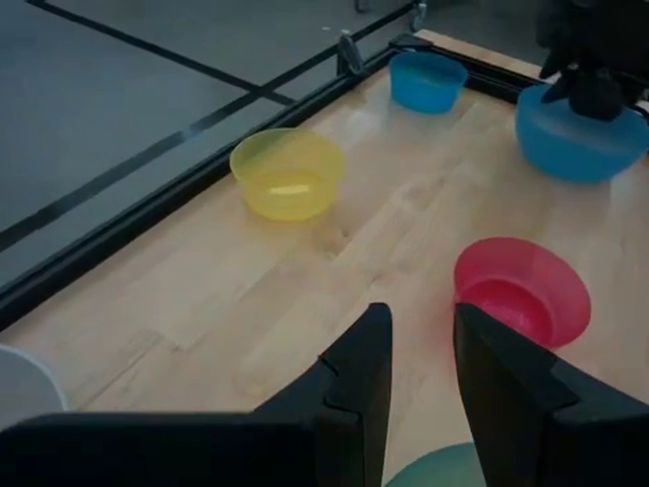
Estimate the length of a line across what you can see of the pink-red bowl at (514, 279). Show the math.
Real span ~ 12.3 cm
Edges: (460, 254), (589, 320)
Span in the image = sqrt((589 - 460)**2 + (320 - 254)**2) = 145 px
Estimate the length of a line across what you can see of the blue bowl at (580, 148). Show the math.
Real span ~ 15.6 cm
Edges: (516, 121), (641, 157)
Span in the image = sqrt((641 - 516)**2 + (157 - 121)**2) = 130 px
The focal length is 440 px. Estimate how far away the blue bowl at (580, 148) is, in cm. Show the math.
Distance from the camera = focal length * real span / span in the image = 440 * 15.6 / 130 = 52.8 cm
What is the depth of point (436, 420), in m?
0.334
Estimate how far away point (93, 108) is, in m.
1.862
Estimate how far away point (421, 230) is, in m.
0.477
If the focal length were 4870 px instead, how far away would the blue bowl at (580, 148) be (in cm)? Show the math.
Distance from the camera = focal length * real span / span in the image = 4870 * 15.6 / 130 = 584.4 cm
